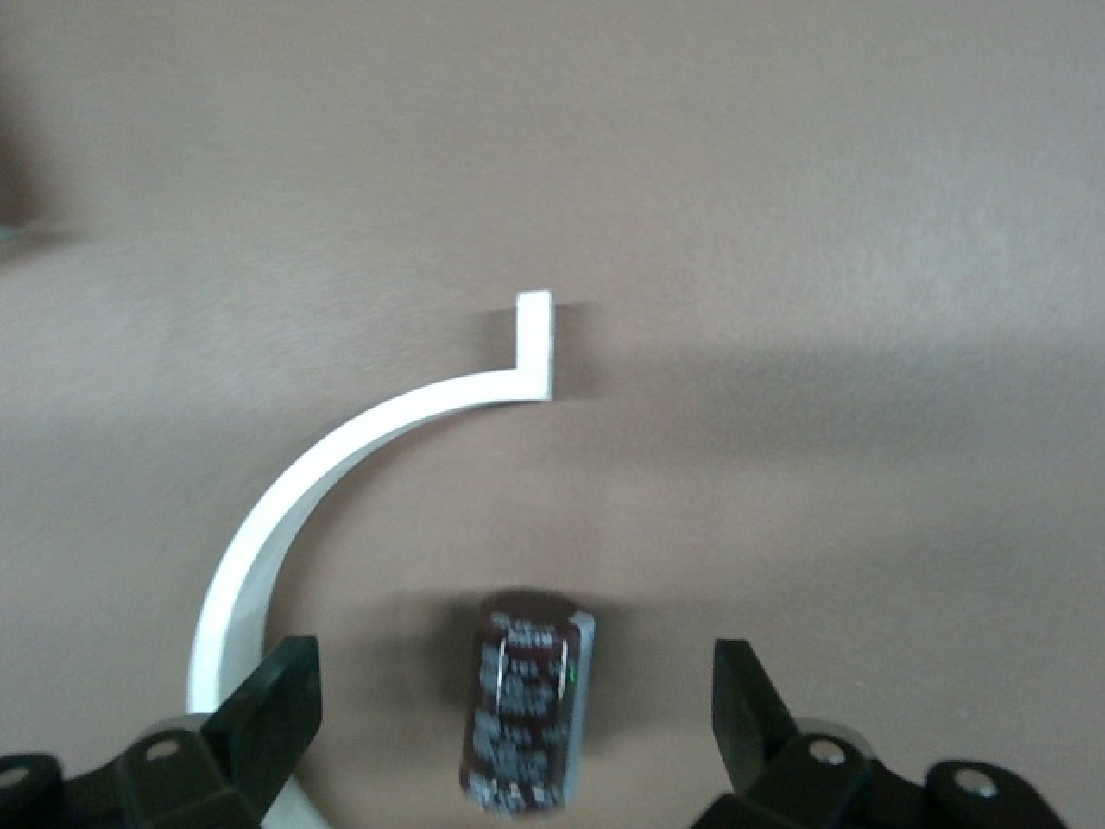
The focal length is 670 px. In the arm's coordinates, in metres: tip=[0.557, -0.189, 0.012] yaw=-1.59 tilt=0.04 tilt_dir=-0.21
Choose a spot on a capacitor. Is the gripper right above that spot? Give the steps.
Capacitor: pixel (527, 703)
Where the gripper would land: (516, 675)
Error right in the picture ≈ 0.003 m
Error up in the picture ≈ -0.003 m
Picture right, in the arm's axes = (cos(yaw), sin(yaw)) = (cos(-1.59), sin(-1.59)) = (-0.019, -1.000)
Picture up, in the arm's axes = (-sin(yaw), cos(yaw)) = (1.000, -0.019)
Move = error right × picture right + error up × picture up = 0.003 × (-0.019, -1.000) + (-0.003) × (1.000, -0.019) = (-0.003, -0.003) m
Goal = tip + move = (0.557, -0.189) + (-0.003, -0.003) = (0.554, -0.192) m
Distance to move = √((-0.003)² + (-0.003)²) = 0.004 m
Lined up (within 0.02 m)? 0.004 < 0.02, so yes
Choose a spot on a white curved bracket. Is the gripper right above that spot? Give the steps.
White curved bracket: pixel (346, 468)
Where the gripper would land: (516, 675)
Error right in the picture ≈ -0.043 m
Error up in the picture ≈ 0.050 m
Picture right, in the arm's axes = (cos(yaw), sin(yaw)) = (cos(-1.59), sin(-1.59)) = (-0.019, -1.000)
Picture up, in the arm's axes = (-sin(yaw), cos(yaw)) = (1.000, -0.019)
Move = error right × picture right + error up × picture up = -0.043 × (-0.019, -1.000) + 0.050 × (1.000, -0.019) = (0.051, 0.042) m
Goal = tip + move = (0.557, -0.189) + (0.051, 0.042) = (0.608, -0.147) m
Distance to move = √(0.051² + 0.042²) = 0.066 m
Lined up (within 0.02 m)? 0.066 ≥ 0.02, so no
